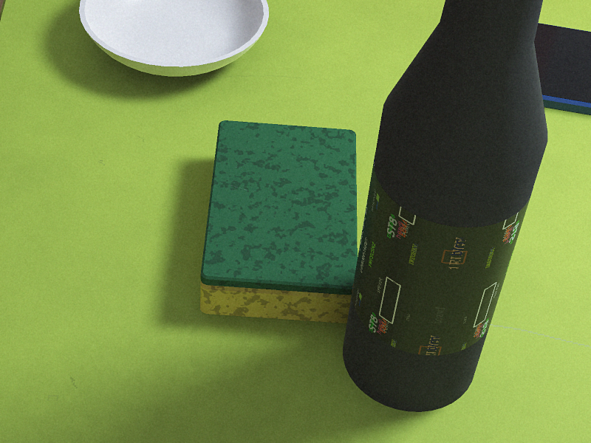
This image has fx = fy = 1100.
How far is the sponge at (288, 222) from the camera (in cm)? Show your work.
Physical span ≈ 6.9 cm
Edge pixels: (208, 216), (356, 227)
Apparent span = √((356 − 208)² + (227 − 216)²) = 148 px
Distance = focal length × physical span / apparent span = 1100 × 6.9 / 148 = 51.3 cm
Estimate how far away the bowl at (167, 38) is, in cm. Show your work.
Physical span ≈ 9.1 cm
Edge pixels: (91, 38), (258, 38)
Apparent span = 258 − 91 = 167 px
Distance = focal length × physical span / apparent span = 1100 × 9.1 / 167 = 59.9 cm
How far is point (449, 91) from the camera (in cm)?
36.5
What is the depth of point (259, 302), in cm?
49.4
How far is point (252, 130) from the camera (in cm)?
55.4
